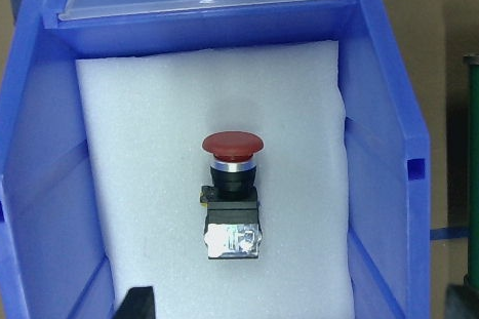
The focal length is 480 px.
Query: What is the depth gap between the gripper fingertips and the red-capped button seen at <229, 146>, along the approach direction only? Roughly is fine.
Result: 0.13 m
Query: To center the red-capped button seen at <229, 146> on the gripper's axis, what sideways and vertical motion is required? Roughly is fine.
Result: 0.04 m to the left and 0.03 m up
